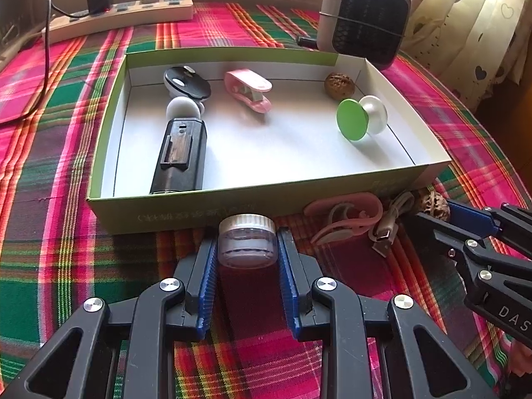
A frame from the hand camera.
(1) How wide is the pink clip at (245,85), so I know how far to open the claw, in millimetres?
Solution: 25 millimetres
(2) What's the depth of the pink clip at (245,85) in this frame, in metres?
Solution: 0.189 metres
